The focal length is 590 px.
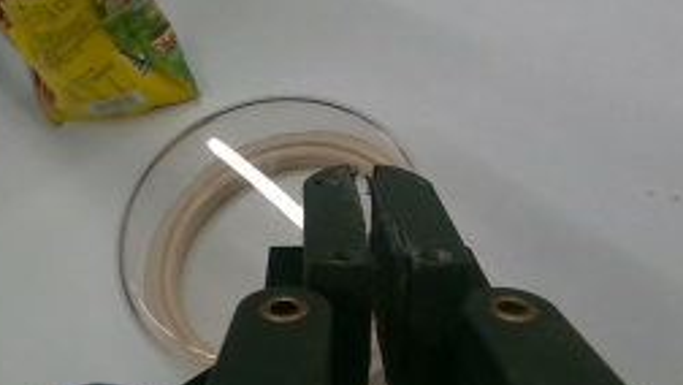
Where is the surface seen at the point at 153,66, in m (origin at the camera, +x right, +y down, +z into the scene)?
(-0.099, -0.066, 0.305)

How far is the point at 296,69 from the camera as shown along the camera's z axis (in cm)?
32.5

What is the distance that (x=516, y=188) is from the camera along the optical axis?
0.828 ft

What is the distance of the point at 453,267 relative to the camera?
0.256 ft

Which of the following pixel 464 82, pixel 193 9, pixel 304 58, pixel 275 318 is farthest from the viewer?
pixel 193 9

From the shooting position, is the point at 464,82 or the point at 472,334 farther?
the point at 464,82

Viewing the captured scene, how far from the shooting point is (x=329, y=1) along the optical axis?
353 millimetres

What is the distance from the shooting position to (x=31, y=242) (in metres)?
0.29

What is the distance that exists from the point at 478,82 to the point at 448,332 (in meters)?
0.23

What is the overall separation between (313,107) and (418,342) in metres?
0.24

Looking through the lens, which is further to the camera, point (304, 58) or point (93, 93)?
point (304, 58)

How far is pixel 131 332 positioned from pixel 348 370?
19.9cm

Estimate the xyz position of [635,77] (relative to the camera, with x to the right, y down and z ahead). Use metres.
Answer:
(0.134, -0.053, 0.273)

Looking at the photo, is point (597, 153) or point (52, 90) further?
point (52, 90)

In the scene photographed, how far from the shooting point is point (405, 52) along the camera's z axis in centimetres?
31.4

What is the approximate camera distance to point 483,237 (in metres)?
0.24

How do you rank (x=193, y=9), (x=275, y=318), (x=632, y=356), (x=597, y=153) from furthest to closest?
(x=193, y=9) > (x=597, y=153) > (x=632, y=356) > (x=275, y=318)

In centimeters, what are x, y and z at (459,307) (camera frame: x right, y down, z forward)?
(1.5, 1.5, 7.7)

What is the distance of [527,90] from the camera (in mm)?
282

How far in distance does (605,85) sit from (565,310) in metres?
0.12

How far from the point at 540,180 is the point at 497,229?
0.098 feet

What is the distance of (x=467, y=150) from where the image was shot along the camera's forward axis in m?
0.27
